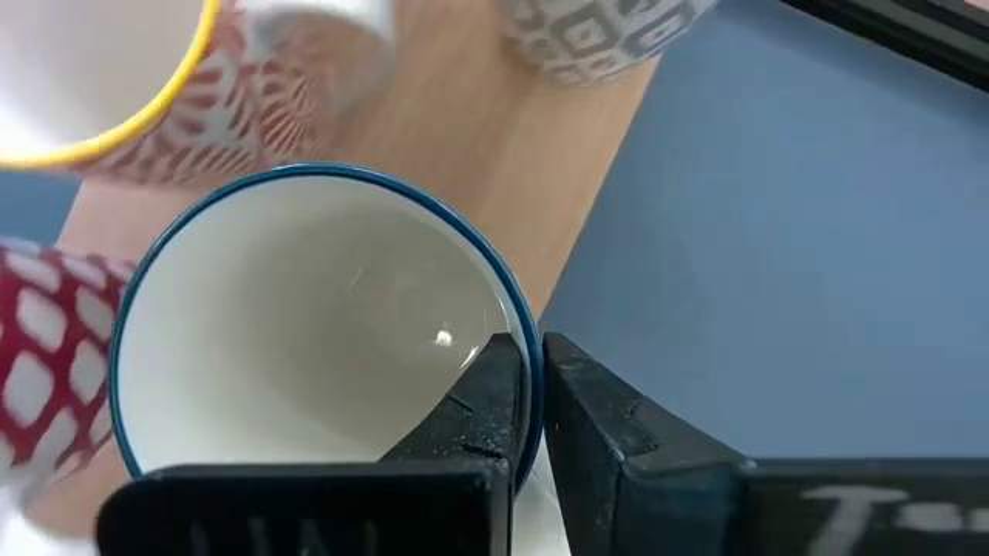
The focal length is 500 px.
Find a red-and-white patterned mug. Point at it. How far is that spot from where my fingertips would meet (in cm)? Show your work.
Where the fingertips would meet: at (542, 364), depth ≈ 10.9 cm
Red-and-white patterned mug: at (45, 355), depth ≈ 12.6 cm
Forward = object depth - fingertip depth = 12.6 - 10.9 = 1.7 cm
Right of the fingertips ≈ -12.4 cm
Down from the fingertips ≈ 0.1 cm
Distance = sqrt(forward^2 + right^2 + down^2) = sqrt(1.7^2 + (-12.4)^2 + 0.1^2) = 12.5 cm
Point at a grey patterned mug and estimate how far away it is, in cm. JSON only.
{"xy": [601, 37], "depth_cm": 13.7}
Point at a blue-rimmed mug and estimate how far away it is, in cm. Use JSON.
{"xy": [309, 355], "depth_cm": 14.2}
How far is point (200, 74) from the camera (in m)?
0.103
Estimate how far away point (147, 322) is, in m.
0.108
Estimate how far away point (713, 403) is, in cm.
24.7
